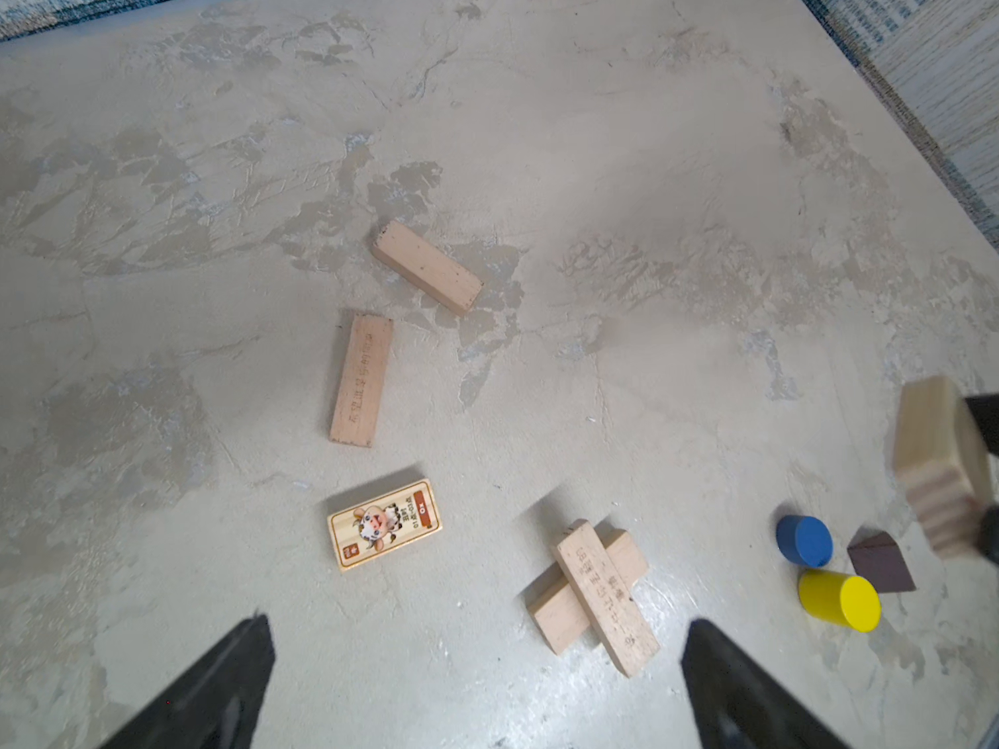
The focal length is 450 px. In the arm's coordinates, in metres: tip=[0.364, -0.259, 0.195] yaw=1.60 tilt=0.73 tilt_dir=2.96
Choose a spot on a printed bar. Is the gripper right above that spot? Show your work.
Printed bar: at (382, 524)
Spot straight below the gripper: (420, 515)
Gap right in the image ≈ -0.021 m
Gap up in the image ≈ -0.004 m
Image right, in the arm's axes = (cos(yaw), sin(yaw)) = (cos(1.60), sin(1.60)) = (-0.029, 1.000)
Image up, in the arm's axes = (-sin(yaw), cos(yaw)) = (-1.000, -0.029)
Move = gap right × image right + gap up × image up = -0.021 × (-0.029, 1.000) + (-0.004) × (-1.000, -0.029) = (0.005, -0.021) m
Goal = tip + move = (0.364, -0.259) + (0.005, -0.021) = (0.369, -0.280) m
Distance to move = √(0.005² + (-0.021)²) = 0.022 m
Lined up (within 0.02 m)? 0.022 ≥ 0.02, so no
